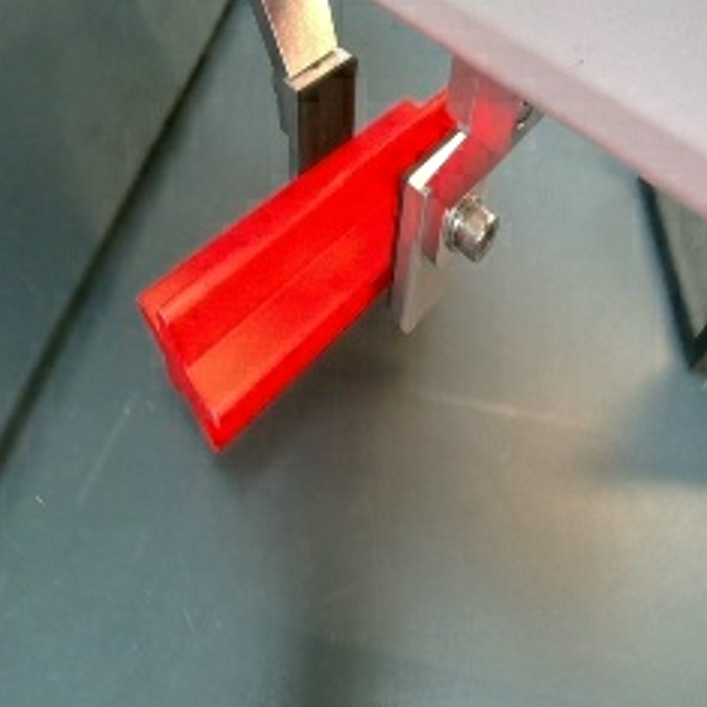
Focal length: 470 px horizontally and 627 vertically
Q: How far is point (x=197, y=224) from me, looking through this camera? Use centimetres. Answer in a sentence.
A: The distance between the lens and point (x=197, y=224) is 18.0 cm.
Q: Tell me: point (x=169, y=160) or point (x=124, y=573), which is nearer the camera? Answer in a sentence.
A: Out of point (x=169, y=160) and point (x=124, y=573), closest to the camera is point (x=124, y=573).
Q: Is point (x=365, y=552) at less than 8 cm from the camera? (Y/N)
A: N.
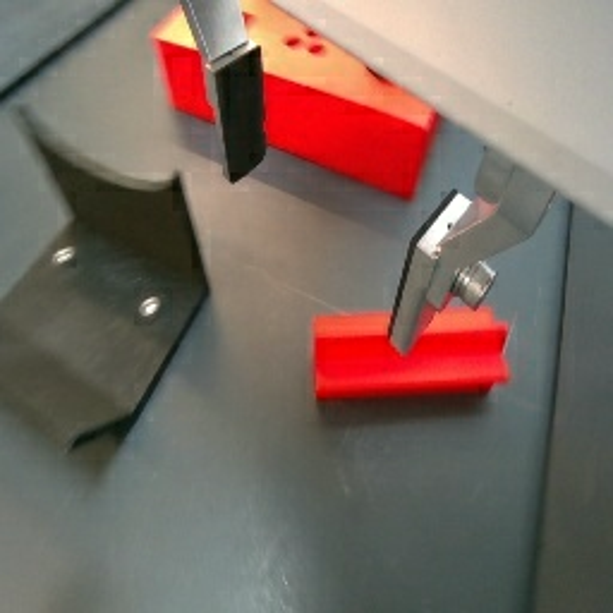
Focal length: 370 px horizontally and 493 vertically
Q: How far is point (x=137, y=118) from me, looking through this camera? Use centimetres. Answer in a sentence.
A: The distance between the lens and point (x=137, y=118) is 34.1 cm.
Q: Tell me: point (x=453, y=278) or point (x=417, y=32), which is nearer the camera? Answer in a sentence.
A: Out of point (x=453, y=278) and point (x=417, y=32), closest to the camera is point (x=417, y=32).
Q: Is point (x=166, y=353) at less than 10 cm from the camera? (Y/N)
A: N.
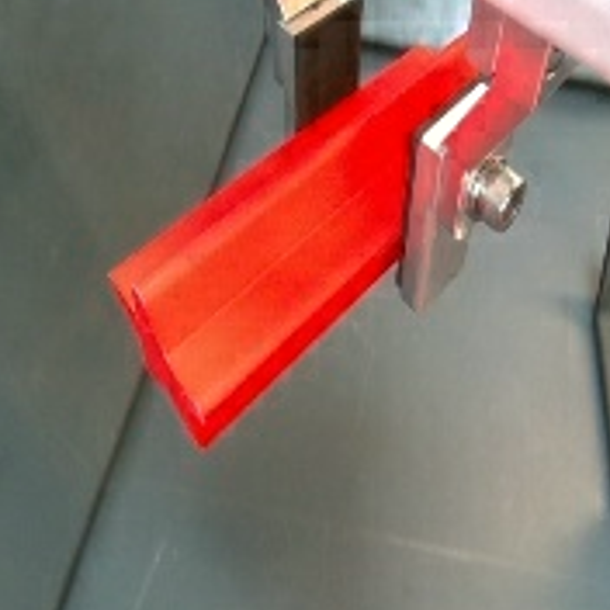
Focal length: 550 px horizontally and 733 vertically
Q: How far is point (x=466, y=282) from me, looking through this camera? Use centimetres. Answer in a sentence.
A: The distance between the lens and point (x=466, y=282) is 27.6 cm.
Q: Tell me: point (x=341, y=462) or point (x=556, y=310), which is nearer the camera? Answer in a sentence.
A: Out of point (x=341, y=462) and point (x=556, y=310), closest to the camera is point (x=341, y=462).
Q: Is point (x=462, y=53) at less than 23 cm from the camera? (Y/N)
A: Y.
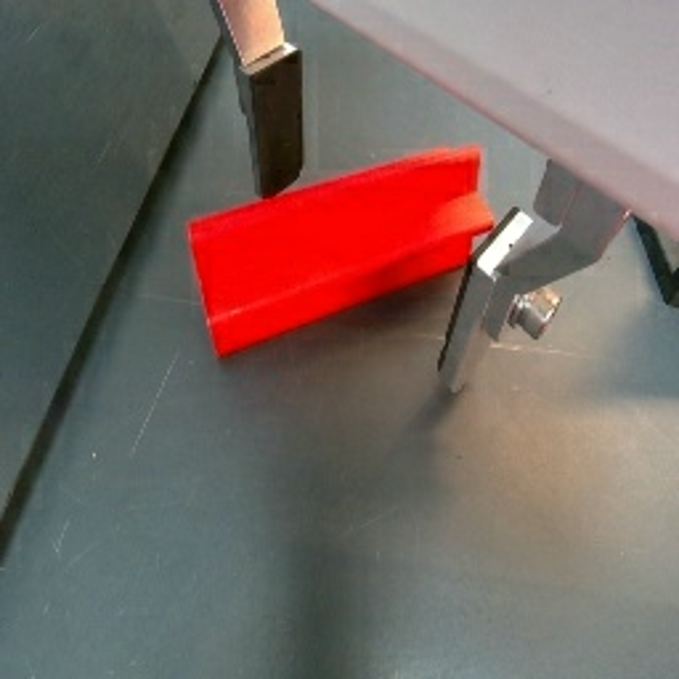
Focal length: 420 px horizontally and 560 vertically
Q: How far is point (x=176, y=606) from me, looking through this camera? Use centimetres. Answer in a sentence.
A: The distance between the lens and point (x=176, y=606) is 10.7 cm.
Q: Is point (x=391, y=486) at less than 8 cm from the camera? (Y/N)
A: N.
